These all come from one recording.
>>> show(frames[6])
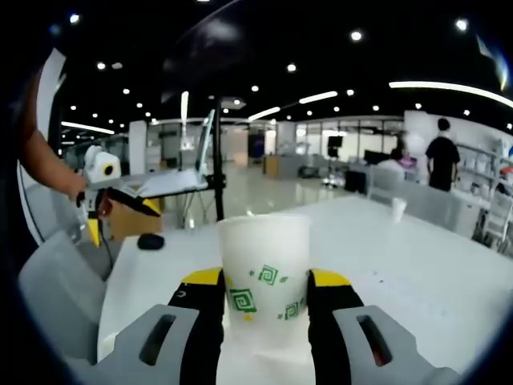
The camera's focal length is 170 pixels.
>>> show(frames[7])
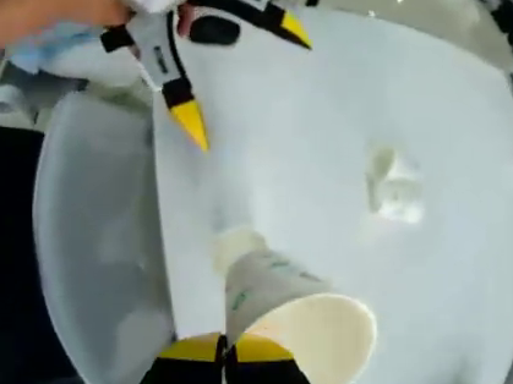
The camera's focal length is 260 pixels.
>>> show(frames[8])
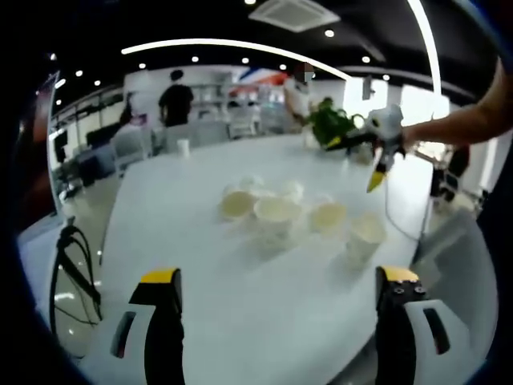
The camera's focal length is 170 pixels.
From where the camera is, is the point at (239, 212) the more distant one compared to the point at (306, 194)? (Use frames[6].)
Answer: no
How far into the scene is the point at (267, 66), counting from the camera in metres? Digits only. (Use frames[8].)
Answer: 4.55
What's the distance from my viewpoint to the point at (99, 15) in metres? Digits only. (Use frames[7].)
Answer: 0.15
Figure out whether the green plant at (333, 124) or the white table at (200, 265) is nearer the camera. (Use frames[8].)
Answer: white table
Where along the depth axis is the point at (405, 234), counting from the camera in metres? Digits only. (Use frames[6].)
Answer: 0.48
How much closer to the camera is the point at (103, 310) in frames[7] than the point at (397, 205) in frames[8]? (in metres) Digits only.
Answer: 0.21
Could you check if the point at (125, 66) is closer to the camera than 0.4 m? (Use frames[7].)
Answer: no
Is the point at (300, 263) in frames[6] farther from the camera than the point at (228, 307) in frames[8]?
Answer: no
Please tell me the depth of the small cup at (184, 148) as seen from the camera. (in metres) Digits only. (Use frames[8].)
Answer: 0.85
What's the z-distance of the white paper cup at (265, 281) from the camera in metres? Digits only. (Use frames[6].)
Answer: 0.08
